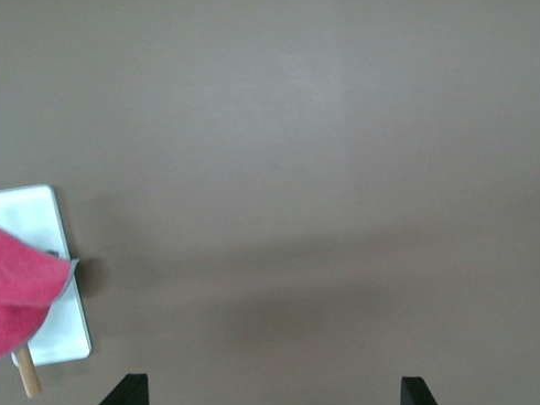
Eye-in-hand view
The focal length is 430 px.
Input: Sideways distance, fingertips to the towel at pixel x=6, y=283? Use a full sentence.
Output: The lateral move that lines the hand up with the towel at pixel x=6, y=283 is 0.313 m left.
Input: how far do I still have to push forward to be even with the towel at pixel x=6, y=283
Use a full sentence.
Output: The forward offset of the towel at pixel x=6, y=283 from the gripper's fingertips along the gripper's pointing direction is 0.292 m.
